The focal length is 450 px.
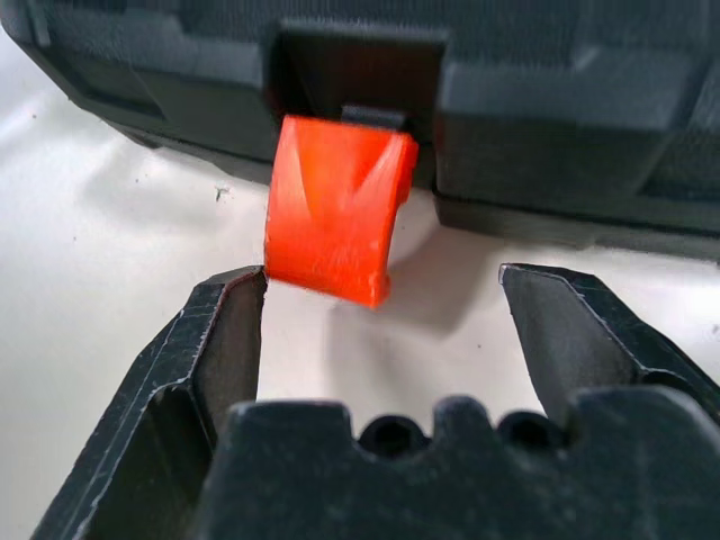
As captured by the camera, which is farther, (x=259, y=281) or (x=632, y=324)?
(x=259, y=281)

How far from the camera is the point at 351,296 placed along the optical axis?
91 millimetres

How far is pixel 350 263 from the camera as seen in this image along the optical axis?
9.0 cm

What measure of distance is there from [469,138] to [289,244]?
0.137ft

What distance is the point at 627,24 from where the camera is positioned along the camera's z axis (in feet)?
0.22

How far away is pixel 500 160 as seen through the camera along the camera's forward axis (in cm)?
8.6

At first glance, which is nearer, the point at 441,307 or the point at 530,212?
the point at 530,212

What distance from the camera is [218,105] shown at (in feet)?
0.33

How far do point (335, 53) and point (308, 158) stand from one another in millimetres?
21

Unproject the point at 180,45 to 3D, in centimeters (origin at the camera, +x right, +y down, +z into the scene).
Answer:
(-3.7, -4.6, 9.3)

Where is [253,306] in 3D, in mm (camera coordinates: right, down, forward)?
(-22, 9, 95)

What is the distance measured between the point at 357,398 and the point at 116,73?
102 mm

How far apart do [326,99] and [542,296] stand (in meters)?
0.06

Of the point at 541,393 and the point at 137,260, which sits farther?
the point at 137,260

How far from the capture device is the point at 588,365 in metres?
0.07

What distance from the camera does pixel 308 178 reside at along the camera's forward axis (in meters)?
0.09

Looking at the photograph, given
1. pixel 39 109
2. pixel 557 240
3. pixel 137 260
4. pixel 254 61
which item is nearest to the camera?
pixel 254 61

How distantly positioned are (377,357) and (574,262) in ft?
0.19

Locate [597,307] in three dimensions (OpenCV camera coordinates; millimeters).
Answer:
(40, 7, 73)

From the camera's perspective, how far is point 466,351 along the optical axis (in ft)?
0.38

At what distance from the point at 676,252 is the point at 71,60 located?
0.518 feet

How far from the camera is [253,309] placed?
0.10 m

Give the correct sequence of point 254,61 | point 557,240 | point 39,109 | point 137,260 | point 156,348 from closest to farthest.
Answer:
point 156,348 → point 254,61 → point 557,240 → point 137,260 → point 39,109
